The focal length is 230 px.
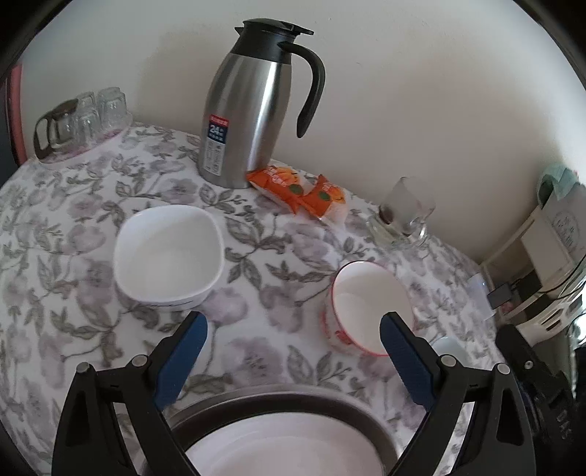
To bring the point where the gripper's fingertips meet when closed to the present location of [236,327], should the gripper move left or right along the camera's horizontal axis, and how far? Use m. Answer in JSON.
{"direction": "left", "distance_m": 0.059}

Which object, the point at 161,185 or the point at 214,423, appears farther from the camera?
the point at 161,185

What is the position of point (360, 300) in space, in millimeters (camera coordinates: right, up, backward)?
(93, -66, -294)

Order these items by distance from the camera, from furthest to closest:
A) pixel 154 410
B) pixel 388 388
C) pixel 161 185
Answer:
pixel 161 185
pixel 388 388
pixel 154 410

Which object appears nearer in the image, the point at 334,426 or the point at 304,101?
the point at 334,426

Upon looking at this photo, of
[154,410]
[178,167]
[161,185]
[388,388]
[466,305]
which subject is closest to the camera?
[154,410]

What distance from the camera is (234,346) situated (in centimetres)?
21.2

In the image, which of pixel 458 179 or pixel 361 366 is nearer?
pixel 361 366

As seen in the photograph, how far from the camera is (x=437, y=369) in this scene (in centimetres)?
6.1

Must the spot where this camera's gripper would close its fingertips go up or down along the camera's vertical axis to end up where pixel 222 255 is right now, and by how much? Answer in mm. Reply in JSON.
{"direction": "up", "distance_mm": 32}

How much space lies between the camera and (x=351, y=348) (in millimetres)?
205

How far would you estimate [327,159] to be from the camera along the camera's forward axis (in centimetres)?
45.2

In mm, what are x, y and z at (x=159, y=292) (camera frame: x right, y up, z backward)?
(-148, -45, -216)

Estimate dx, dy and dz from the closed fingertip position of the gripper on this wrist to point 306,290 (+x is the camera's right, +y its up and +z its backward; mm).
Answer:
(18, -14, -150)

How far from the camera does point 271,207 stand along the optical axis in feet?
1.154

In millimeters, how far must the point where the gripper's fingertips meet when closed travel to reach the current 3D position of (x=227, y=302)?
133

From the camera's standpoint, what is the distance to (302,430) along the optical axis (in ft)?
0.450

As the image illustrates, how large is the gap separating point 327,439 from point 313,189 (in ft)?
1.115

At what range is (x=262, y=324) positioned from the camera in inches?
9.34

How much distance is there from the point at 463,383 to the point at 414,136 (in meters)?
0.468

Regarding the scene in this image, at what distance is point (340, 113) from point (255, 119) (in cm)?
19.7

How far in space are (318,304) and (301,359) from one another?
74mm

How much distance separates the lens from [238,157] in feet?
1.016

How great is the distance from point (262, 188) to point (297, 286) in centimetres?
16.3

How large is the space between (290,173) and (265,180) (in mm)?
48

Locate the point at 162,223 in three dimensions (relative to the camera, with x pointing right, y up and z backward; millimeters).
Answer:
(-144, 31, -220)

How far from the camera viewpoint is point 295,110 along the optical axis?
384 mm
